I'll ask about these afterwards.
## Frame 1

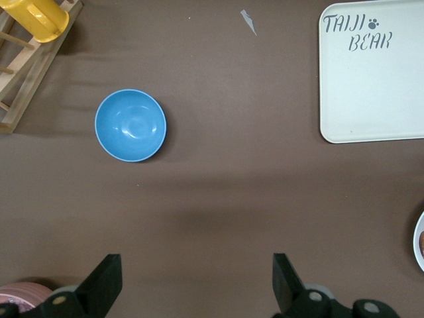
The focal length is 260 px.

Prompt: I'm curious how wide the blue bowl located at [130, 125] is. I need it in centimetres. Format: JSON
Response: {"result_cm": 13.6}

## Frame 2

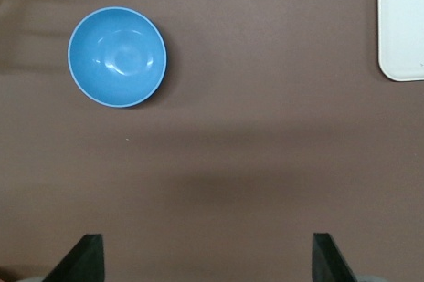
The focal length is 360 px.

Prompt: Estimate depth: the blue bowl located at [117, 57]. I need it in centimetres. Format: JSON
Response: {"result_cm": 51.4}

